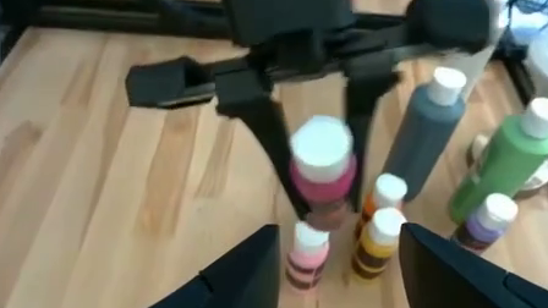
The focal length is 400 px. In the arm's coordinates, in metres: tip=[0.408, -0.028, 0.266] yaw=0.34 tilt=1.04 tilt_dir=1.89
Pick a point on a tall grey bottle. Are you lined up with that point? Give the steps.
Tall grey bottle: pixel (437, 105)
Going straight down, the gripper lands: below the image
Offset right in the image ≈ 0.105 m
Offset up in the image ≈ 0.212 m
Image right, in the arm's axes = (cos(yaw), sin(yaw)) = (cos(0.34), sin(0.34)) = (0.943, 0.333)
Image up, in the arm's axes = (-sin(yaw), cos(yaw)) = (-0.333, 0.943)
Move = offset right * image right + offset up * image up = 0.105 * (0.943, 0.333) + 0.212 * (-0.333, 0.943) = (0.028, 0.235) m
Goal = tip + move = (0.408, -0.028) + (0.028, 0.235) = (0.436, 0.207) m
Distance to move = sqrt(0.028^2 + 0.235^2) = 0.237 m
Lined up (within 0.02 m)? 0.237 >= 0.02, so no
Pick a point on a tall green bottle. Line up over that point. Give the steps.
Tall green bottle: pixel (524, 142)
Going straight down, the gripper lands: below the image
Offset right in the image ≈ 0.175 m
Offset up in the image ≈ 0.180 m
Image right, in the arm's axes = (cos(yaw), sin(yaw)) = (cos(0.34), sin(0.34)) = (0.943, 0.333)
Image up, in the arm's axes = (-sin(yaw), cos(yaw)) = (-0.333, 0.943)
Move = offset right * image right + offset up * image up = 0.175 * (0.943, 0.333) + 0.180 * (-0.333, 0.943) = (0.105, 0.228) m
Goal = tip + move = (0.408, -0.028) + (0.105, 0.228) = (0.513, 0.200) m
Distance to move = sqrt(0.105^2 + 0.228^2) = 0.251 m
Lined up before the move (within 0.02 m)? 0.251 >= 0.02, so no
